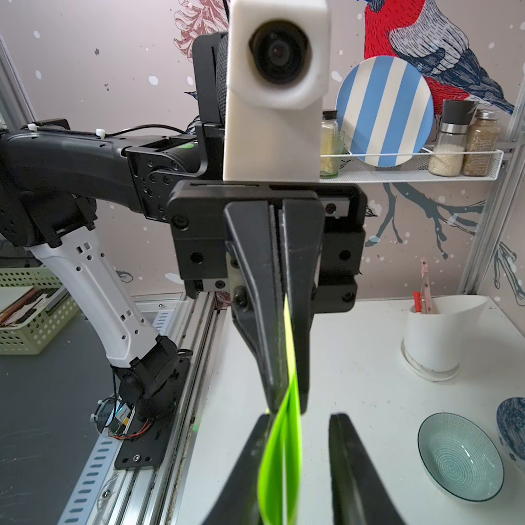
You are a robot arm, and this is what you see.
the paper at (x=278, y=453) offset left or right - left: 0.6 cm
